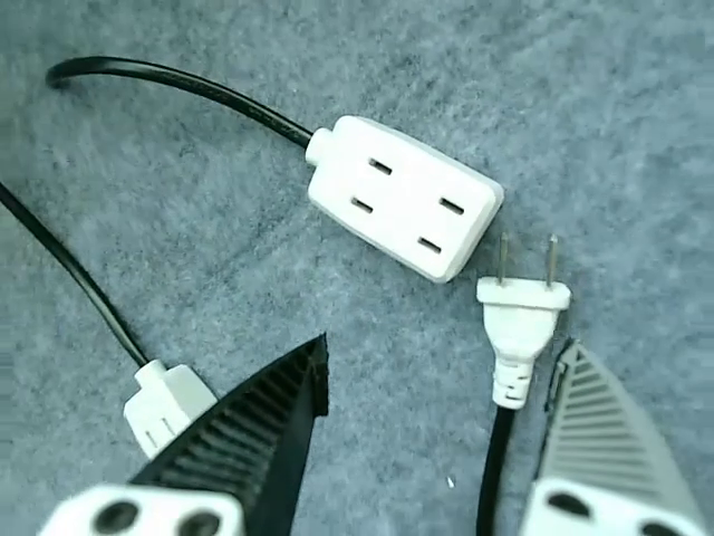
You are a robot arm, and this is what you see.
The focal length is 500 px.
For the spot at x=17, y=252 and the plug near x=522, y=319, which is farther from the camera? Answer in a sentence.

Of the spot at x=17, y=252 and the plug near x=522, y=319, the more remote from the camera is the spot at x=17, y=252.

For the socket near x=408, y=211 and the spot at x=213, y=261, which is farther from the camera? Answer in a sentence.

Of the socket near x=408, y=211 and the spot at x=213, y=261, the more remote from the camera is the spot at x=213, y=261.

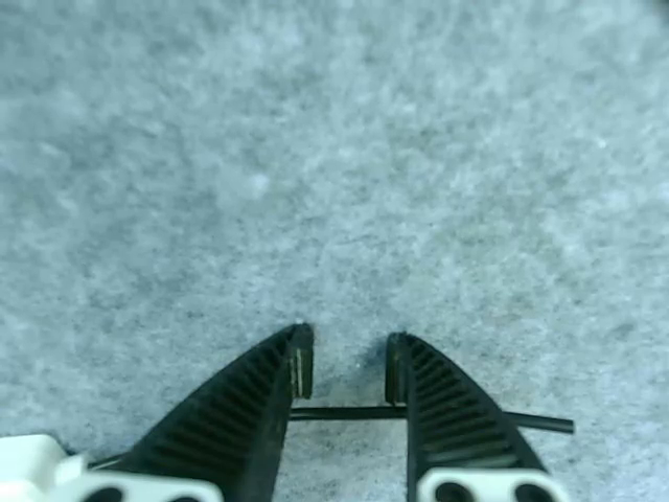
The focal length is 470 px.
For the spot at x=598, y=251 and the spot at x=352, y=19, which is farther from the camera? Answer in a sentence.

Of the spot at x=598, y=251 and the spot at x=352, y=19, the more remote from the camera is the spot at x=598, y=251.

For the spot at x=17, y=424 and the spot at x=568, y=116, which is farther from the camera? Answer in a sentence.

Of the spot at x=17, y=424 and the spot at x=568, y=116, the more remote from the camera is the spot at x=17, y=424.

